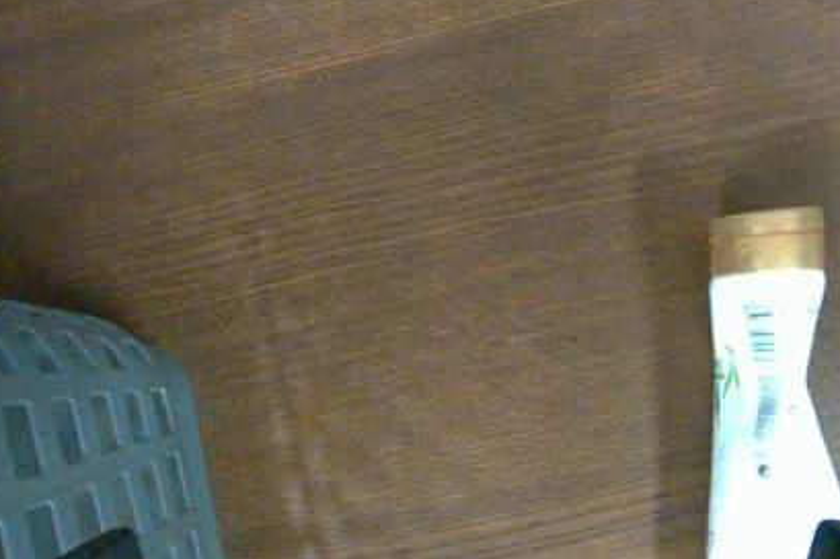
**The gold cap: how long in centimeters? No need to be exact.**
5 cm

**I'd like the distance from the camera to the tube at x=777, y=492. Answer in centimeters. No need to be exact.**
30 cm

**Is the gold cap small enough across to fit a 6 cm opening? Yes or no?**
Yes

